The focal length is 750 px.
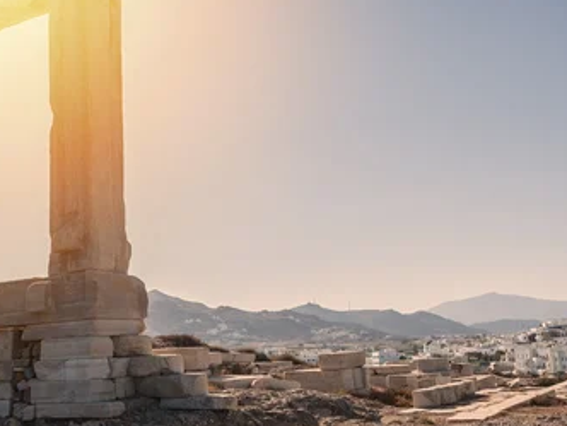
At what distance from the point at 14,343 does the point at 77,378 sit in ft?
4.89

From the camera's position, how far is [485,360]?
169ft

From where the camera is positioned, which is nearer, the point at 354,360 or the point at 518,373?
the point at 354,360

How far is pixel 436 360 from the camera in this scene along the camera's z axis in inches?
948

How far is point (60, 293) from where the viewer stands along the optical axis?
419 inches

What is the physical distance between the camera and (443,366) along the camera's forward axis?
80.0 ft

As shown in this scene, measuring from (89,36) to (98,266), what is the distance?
3.50m

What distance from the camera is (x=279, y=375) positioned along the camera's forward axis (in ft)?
62.9

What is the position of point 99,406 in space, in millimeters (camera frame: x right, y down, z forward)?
(-2452, 2575, 9877)

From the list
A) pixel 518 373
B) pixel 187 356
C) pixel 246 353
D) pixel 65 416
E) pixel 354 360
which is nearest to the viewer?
pixel 65 416

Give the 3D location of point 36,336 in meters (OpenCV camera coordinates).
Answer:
(-3.58, 1.78, 10.67)

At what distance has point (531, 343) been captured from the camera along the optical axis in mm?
79833

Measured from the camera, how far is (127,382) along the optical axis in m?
10.6

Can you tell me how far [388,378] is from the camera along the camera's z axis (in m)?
20.3

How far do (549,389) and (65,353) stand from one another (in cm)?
1424

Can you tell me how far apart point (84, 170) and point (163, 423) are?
384cm

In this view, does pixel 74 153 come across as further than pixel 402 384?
No

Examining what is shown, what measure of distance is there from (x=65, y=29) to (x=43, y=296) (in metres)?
4.09

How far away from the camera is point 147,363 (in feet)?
35.0

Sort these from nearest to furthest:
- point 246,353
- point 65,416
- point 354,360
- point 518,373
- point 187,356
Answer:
1. point 65,416
2. point 187,356
3. point 354,360
4. point 246,353
5. point 518,373

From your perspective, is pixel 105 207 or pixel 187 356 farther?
pixel 187 356

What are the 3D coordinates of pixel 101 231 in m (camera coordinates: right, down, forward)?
(-2.67, 0.28, 10.83)

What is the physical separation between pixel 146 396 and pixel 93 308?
1.49 metres
